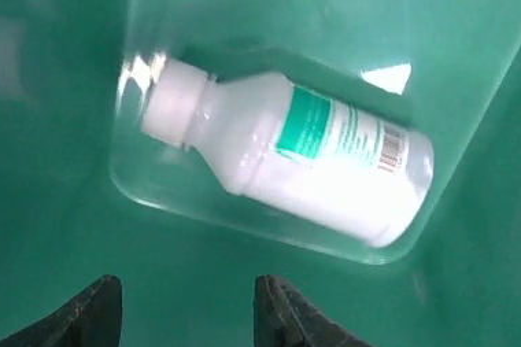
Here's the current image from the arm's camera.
(1) How far is the white bottle from the end of the gripper fingers, in inches?
Solution: 2.8 inches.
